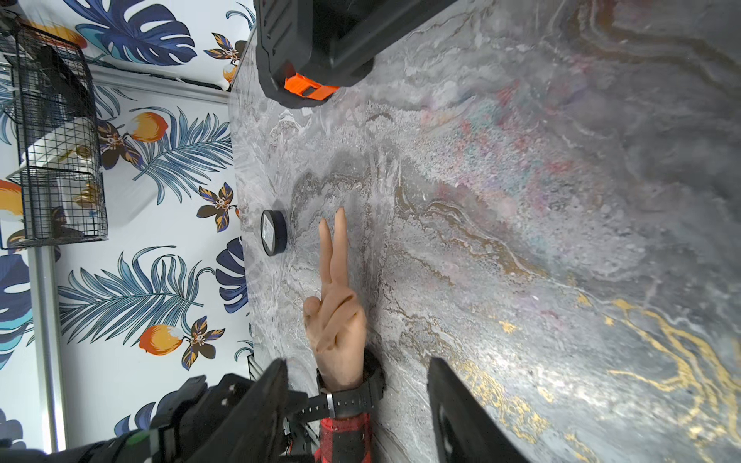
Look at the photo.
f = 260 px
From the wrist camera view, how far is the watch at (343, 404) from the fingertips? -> 19.1 centimetres.
